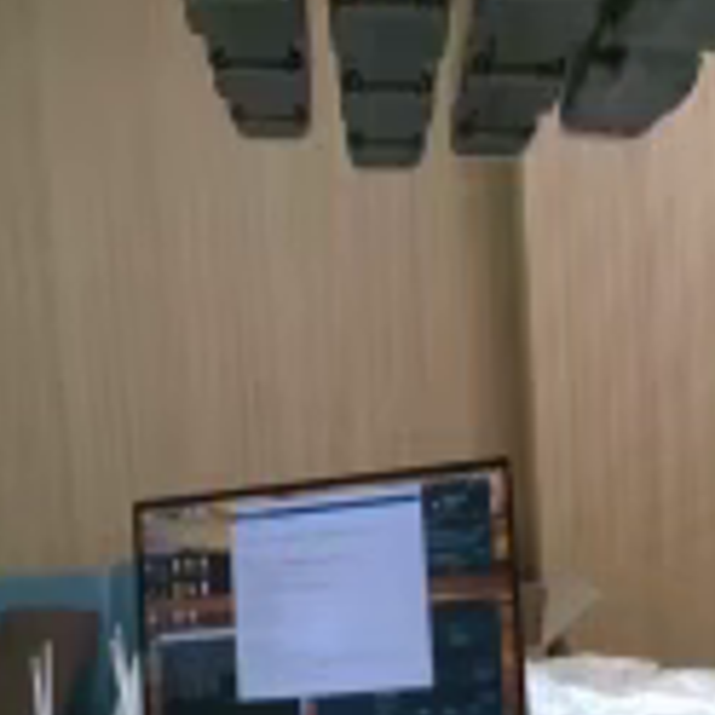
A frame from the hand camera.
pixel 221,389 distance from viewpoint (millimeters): 2804
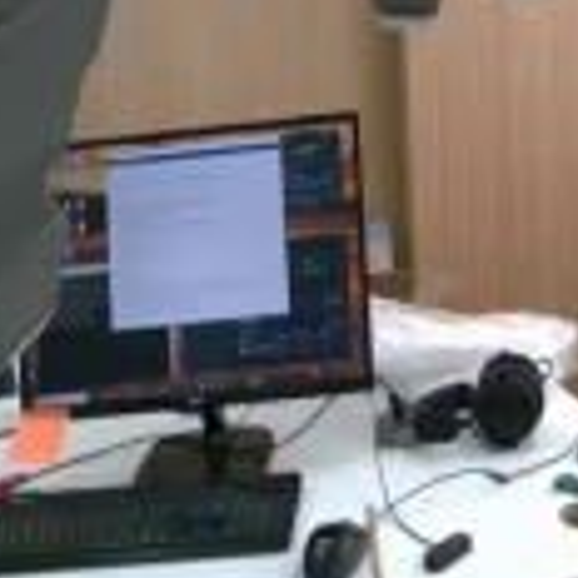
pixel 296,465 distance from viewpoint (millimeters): 1060
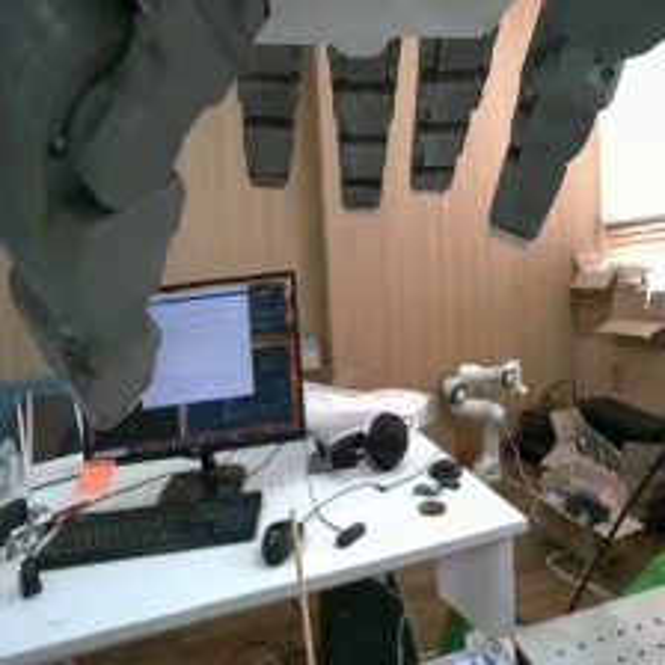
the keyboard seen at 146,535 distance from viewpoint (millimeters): 823
